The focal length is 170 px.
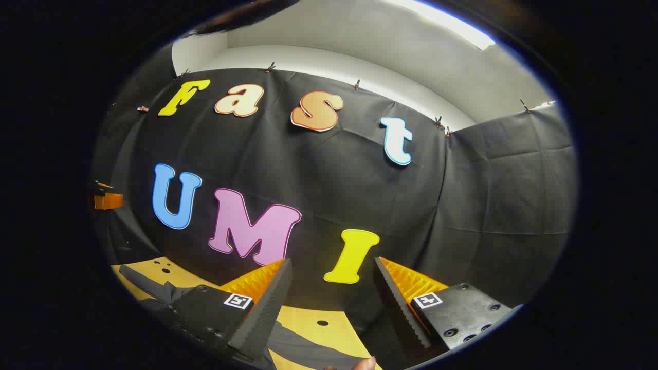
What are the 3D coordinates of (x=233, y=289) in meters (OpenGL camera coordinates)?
(-0.064, -0.076, -0.077)

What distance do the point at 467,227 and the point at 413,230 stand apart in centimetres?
27.4

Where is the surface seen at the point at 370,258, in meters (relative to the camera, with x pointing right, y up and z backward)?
(0.173, -0.332, -0.631)

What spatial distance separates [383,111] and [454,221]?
0.77m

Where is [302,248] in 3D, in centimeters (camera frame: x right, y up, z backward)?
(-10.5, -25.7, -59.1)

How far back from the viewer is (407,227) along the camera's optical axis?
0.67 metres

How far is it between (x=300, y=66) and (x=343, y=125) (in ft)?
3.96

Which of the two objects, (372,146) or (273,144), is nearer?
(273,144)

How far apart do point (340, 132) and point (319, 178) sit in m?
0.26

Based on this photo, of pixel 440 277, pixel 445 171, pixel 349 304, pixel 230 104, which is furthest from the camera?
pixel 445 171

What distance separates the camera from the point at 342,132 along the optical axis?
2.296ft

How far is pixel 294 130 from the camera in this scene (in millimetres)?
650

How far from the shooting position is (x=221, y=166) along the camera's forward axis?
1.796ft

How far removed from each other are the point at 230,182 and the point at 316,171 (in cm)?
34.9

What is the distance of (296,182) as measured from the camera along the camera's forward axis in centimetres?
62.4

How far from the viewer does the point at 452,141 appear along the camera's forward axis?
0.87 m

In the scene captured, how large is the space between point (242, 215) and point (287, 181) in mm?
231

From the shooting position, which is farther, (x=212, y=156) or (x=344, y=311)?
(x=344, y=311)

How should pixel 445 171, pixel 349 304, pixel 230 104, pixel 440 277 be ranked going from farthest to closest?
1. pixel 445 171
2. pixel 349 304
3. pixel 230 104
4. pixel 440 277

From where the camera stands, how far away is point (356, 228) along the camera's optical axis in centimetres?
63.4

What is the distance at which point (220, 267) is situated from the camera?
0.54 meters

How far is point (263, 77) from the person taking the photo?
2.069 feet

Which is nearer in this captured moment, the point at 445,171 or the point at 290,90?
the point at 290,90
